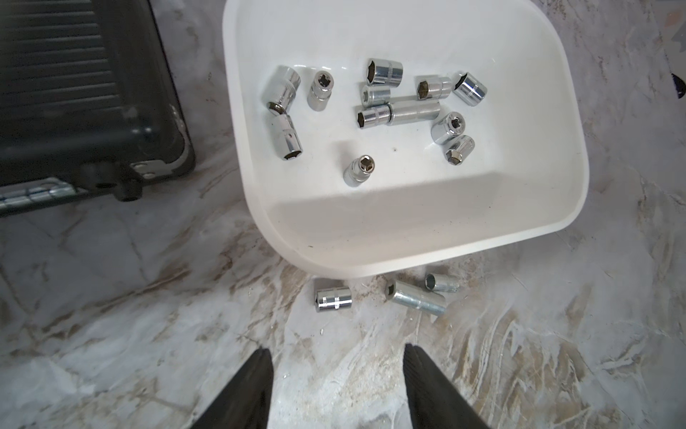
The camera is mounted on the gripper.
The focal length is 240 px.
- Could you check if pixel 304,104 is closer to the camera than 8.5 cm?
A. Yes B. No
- B
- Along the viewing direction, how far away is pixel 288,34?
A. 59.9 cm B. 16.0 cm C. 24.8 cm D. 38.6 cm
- B
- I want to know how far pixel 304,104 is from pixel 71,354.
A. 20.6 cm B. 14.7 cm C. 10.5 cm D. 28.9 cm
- A
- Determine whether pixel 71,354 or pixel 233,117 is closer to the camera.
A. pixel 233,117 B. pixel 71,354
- A
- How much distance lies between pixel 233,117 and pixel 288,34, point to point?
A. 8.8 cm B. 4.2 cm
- A
